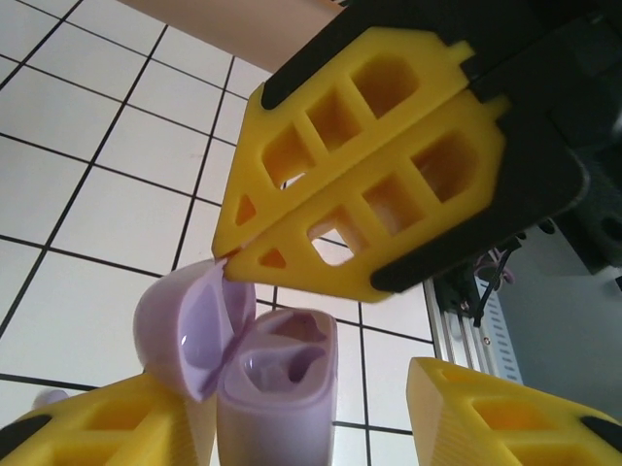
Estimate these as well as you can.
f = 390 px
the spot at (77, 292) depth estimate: 300 millimeters
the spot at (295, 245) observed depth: 80 millimeters
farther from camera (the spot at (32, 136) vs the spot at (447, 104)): the spot at (32, 136)
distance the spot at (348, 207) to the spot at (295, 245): 14 millimeters
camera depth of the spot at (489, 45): 65 millimeters
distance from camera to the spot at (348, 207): 75 millimeters
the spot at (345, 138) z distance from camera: 81 millimeters
